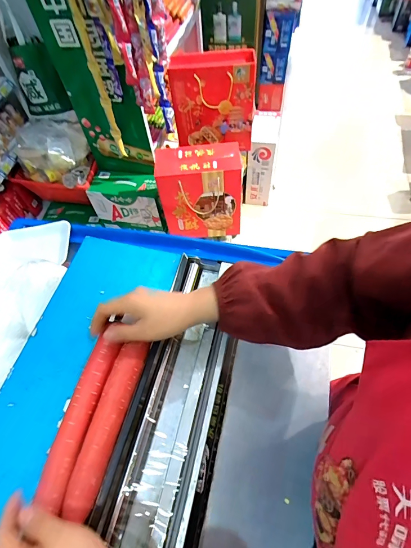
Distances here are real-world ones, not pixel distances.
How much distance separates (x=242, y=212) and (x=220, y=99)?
753mm

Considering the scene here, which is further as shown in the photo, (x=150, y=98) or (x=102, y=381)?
(x=150, y=98)

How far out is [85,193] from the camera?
1516 millimetres

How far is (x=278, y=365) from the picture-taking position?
0.474 m

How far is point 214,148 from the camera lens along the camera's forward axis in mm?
1194

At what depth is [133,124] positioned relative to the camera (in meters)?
1.253

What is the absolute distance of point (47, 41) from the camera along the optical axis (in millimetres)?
1059

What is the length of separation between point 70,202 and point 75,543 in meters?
1.603

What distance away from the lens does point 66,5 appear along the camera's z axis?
36.38 inches

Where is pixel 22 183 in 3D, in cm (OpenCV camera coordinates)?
(-88.3, -43.8, 152.2)

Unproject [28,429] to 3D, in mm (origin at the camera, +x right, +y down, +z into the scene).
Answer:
(-216, 189, 385)

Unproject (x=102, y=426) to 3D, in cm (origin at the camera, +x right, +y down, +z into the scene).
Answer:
(-11.4, 17.0, 35.1)

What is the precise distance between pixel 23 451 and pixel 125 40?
1.036 m

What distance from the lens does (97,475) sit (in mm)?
334

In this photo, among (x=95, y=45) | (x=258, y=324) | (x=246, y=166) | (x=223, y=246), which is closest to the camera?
(x=258, y=324)

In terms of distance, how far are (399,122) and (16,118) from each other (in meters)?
2.360

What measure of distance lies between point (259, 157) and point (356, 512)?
5.175 feet

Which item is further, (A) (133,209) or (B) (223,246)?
(A) (133,209)

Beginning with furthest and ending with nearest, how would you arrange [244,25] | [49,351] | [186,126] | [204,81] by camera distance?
1. [244,25]
2. [186,126]
3. [204,81]
4. [49,351]

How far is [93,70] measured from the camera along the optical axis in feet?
3.405

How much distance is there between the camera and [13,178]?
1487mm

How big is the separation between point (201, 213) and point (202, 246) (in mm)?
615
